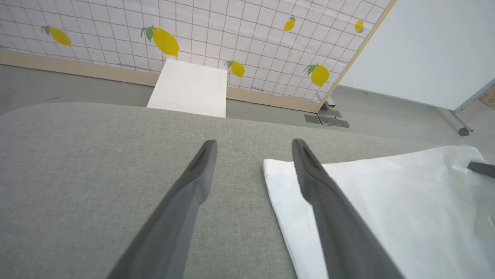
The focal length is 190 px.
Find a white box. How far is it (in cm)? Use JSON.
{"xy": [189, 88], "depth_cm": 62.3}
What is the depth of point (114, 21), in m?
0.582
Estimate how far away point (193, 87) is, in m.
0.632
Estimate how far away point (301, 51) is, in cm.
69.7
